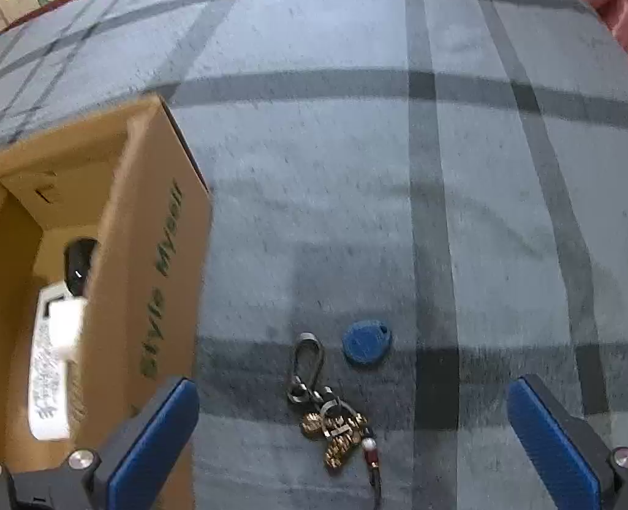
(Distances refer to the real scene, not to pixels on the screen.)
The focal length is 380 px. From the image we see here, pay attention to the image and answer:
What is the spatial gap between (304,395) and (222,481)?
3.17 inches

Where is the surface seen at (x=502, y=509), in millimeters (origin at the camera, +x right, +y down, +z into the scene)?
(112, 158, 171)

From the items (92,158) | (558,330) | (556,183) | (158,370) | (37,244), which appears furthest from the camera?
(37,244)

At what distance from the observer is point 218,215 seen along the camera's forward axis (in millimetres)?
302

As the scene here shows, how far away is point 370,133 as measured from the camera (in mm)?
328

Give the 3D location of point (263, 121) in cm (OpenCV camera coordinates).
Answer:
(-5.1, -13.1, 35.2)

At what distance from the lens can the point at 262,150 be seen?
333mm

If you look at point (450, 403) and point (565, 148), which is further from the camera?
point (565, 148)

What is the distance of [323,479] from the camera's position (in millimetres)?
200

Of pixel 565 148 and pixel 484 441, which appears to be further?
pixel 565 148

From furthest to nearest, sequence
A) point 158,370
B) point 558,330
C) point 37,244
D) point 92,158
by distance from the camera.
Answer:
point 37,244 > point 92,158 > point 558,330 > point 158,370

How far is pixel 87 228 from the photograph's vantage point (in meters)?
0.323

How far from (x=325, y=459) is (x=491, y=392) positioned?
0.370 feet

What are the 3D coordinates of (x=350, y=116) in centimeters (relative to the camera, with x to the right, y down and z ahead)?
(3.3, -13.2, 34.2)

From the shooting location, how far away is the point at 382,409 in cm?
21.7

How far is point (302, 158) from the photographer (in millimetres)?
322

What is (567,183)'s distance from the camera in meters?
0.278

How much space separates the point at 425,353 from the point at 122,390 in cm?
18.1

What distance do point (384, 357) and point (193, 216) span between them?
0.543ft

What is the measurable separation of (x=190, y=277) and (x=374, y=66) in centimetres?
29.9

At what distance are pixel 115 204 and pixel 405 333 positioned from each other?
19.0cm

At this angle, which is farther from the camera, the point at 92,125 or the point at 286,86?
the point at 286,86

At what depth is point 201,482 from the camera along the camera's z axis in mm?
205
